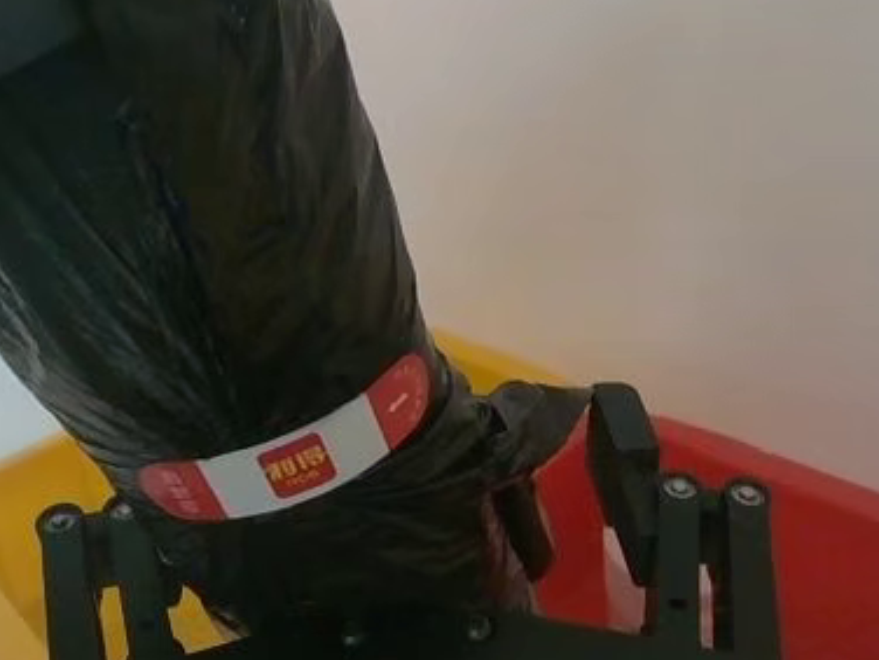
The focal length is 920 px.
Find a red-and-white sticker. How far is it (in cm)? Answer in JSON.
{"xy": [309, 459], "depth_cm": 11.4}
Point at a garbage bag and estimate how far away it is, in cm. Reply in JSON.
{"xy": [160, 211], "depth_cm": 9.6}
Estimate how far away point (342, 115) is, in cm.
10.5
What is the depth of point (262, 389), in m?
0.11
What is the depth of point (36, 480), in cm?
40.9
